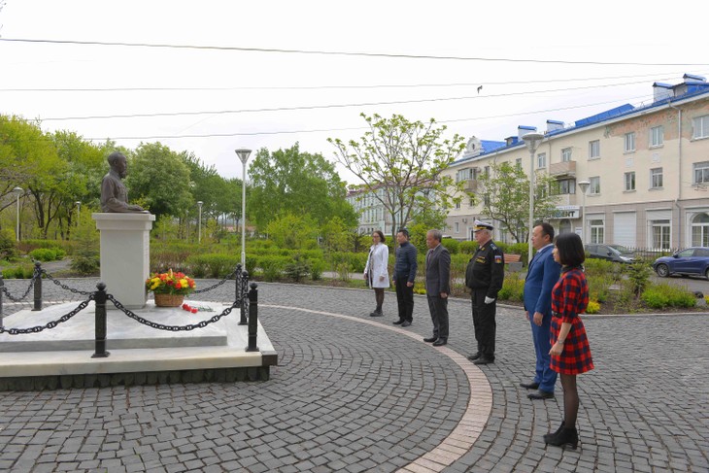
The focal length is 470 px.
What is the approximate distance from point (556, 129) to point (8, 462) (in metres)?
44.4

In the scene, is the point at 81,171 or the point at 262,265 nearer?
the point at 262,265

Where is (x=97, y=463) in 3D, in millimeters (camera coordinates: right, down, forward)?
(-1871, 1655, 3396)

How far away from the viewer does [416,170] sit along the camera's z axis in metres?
21.8

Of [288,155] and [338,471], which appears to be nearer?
[338,471]

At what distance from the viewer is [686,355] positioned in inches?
280

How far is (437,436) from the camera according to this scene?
4.01m

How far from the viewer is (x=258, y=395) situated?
4.94 metres

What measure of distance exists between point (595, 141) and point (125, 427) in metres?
39.0

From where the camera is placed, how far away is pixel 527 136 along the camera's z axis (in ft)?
43.3

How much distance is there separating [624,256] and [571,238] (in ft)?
83.9

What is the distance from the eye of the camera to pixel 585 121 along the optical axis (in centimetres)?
3759

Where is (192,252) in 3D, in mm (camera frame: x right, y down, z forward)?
(-6739, 648, 19438)

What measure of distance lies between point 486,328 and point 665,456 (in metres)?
2.76

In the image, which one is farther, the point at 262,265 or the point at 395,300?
the point at 262,265

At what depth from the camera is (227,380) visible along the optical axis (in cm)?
541

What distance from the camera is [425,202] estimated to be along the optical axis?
23.9m

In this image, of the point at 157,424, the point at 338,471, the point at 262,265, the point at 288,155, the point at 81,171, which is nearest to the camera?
the point at 338,471

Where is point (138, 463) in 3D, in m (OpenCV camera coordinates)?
(-1.58, 1.66, 3.41)

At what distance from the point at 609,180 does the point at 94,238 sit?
33415mm

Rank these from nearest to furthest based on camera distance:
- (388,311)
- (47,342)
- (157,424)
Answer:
(157,424) < (47,342) < (388,311)

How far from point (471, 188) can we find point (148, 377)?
45417 mm

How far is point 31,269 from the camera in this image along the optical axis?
55.8 ft
